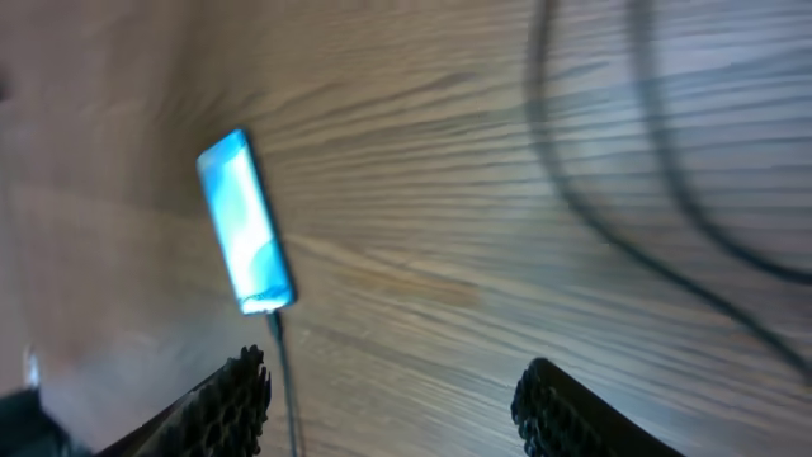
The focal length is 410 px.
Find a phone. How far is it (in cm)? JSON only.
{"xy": [226, 170], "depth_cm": 37.1}
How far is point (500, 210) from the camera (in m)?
0.251
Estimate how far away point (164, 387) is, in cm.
50.4
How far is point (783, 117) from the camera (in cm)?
17.9
